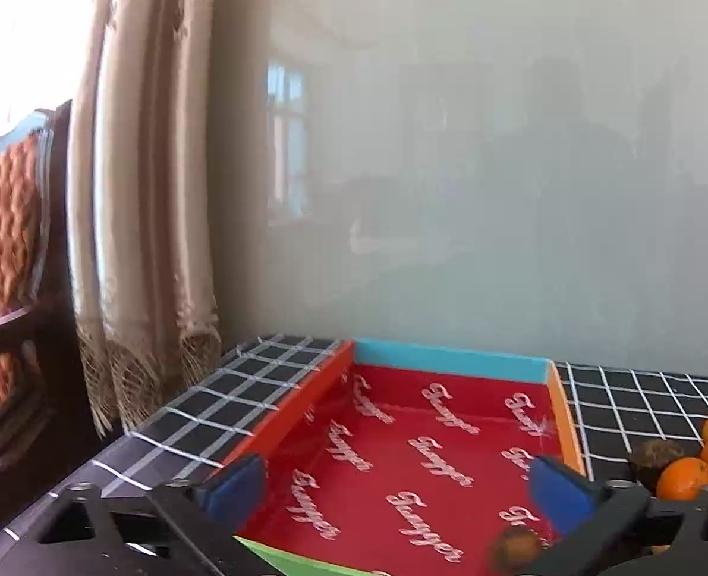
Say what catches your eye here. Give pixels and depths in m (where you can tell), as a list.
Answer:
- red box (462,360): 0.347 m
- blurred brown fruit (515,548)

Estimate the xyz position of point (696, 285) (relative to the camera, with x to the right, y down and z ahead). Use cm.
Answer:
(41.8, -1.9, 42.9)

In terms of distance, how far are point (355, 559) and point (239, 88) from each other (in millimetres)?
609

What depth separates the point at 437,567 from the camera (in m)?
0.192

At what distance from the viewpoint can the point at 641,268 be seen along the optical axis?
17.93 inches

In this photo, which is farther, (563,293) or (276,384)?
(563,293)

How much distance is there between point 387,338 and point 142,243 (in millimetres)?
354

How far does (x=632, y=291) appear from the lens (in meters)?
0.463

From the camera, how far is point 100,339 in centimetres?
52.9

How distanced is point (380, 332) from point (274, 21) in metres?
0.477

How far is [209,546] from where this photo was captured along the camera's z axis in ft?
0.218

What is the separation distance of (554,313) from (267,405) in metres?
0.353

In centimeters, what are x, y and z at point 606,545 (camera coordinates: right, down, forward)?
(4.4, 4.5, 6.0)

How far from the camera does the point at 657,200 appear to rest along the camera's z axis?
0.435m

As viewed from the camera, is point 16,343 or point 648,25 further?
point 16,343

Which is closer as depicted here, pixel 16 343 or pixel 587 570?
pixel 587 570

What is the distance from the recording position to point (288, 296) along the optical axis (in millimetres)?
624

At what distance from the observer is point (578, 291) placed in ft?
1.604
